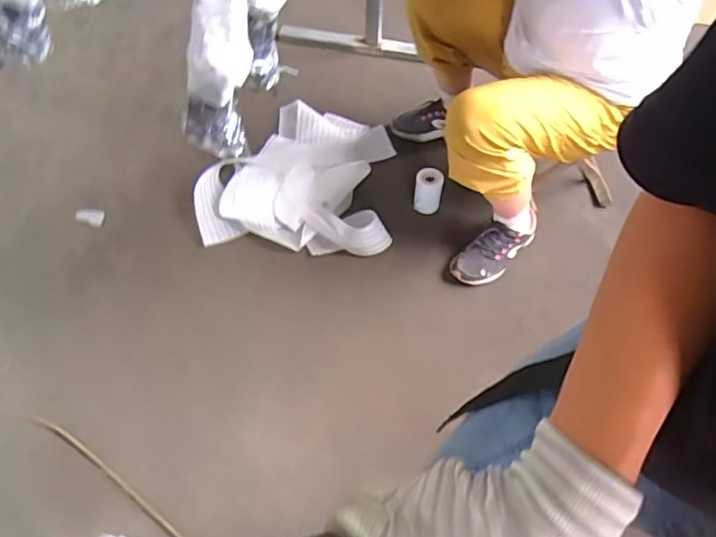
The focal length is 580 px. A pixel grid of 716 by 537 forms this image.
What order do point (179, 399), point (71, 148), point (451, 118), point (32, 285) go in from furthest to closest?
1. point (71, 148)
2. point (32, 285)
3. point (179, 399)
4. point (451, 118)

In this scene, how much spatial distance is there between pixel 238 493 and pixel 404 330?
492 millimetres

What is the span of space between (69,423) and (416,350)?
736 millimetres

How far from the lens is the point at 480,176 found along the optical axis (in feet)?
3.807

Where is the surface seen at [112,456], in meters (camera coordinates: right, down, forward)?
(-0.483, 0.370, 1.144)

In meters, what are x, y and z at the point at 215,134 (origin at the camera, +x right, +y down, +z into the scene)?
(-0.212, -0.200, 0.866)

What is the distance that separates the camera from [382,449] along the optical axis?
1200 mm

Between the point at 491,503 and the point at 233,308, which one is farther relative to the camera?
the point at 233,308

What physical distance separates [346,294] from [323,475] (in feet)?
1.339

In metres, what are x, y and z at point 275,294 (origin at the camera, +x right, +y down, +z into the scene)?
(-0.192, 0.062, 1.358)

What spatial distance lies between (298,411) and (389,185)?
678 mm

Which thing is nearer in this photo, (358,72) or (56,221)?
(56,221)

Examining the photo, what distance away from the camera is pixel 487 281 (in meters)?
1.380

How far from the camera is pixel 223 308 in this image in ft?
4.390

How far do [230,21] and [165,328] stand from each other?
0.793 m

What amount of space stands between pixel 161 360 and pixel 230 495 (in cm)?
33.7

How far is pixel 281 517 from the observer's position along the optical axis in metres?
1.087

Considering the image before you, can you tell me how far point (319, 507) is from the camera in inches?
43.46

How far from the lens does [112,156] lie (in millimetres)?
1581

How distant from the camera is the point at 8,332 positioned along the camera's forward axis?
132.0 centimetres

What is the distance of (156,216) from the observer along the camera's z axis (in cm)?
155.5

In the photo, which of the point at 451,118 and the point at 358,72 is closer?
the point at 451,118

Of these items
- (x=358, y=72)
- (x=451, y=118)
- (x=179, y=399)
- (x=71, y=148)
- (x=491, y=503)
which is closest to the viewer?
(x=491, y=503)
